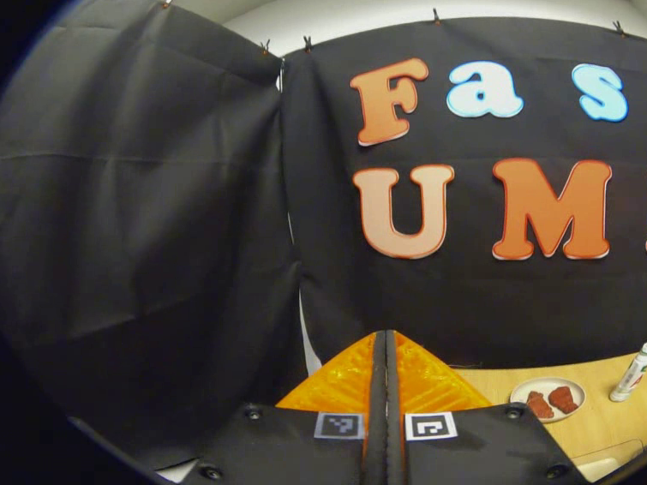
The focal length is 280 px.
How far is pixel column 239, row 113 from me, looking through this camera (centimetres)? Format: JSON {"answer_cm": 89.6}
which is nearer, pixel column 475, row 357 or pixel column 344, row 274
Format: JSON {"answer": "pixel column 475, row 357"}
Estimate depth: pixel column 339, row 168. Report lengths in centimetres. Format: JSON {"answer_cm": 102.9}
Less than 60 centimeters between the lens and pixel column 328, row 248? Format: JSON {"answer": false}
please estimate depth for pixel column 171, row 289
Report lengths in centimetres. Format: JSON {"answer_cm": 64.8}
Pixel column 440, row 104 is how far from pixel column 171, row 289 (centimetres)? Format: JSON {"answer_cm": 100.0}
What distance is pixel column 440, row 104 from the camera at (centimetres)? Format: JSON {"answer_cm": 70.2}
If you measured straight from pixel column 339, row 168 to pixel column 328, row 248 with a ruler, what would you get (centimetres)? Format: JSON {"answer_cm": 35.8}
